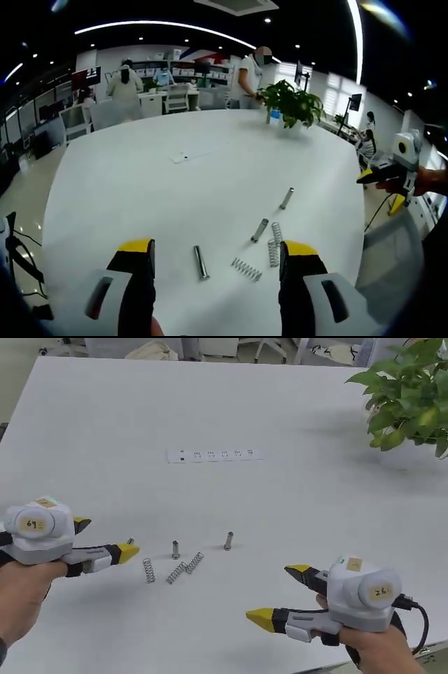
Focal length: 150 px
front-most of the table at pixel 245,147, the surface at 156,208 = the surface at 156,208
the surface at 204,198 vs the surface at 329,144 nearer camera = the surface at 204,198
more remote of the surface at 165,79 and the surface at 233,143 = the surface at 165,79
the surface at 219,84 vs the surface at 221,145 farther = the surface at 219,84
